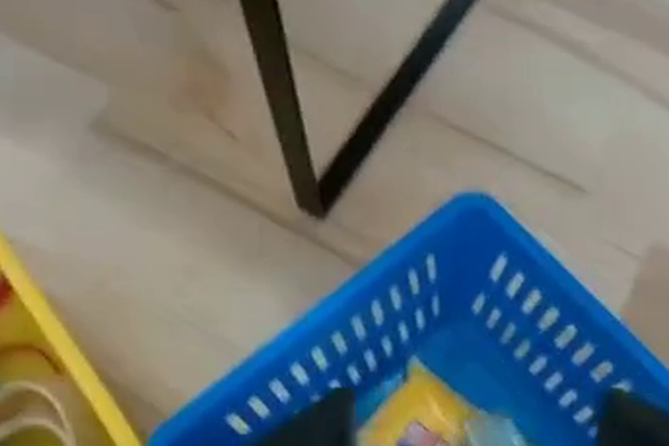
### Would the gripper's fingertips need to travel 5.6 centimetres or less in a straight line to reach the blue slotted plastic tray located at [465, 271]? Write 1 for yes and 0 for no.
0

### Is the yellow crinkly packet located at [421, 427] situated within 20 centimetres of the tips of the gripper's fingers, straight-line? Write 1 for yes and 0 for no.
1

